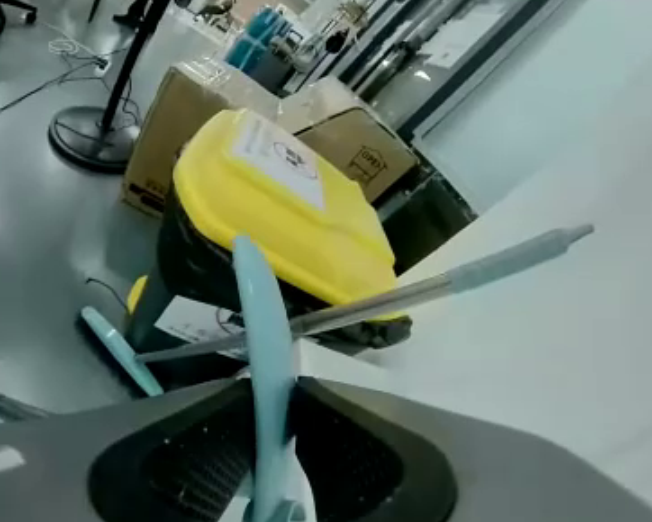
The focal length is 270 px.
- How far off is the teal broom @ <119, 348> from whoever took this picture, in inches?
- 17.4in
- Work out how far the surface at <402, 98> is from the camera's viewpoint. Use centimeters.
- 142.7cm
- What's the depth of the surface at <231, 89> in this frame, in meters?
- 0.696m
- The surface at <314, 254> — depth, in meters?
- 0.315m
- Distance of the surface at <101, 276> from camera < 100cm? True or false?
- true
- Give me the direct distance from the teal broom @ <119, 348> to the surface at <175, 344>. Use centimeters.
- 15.2cm
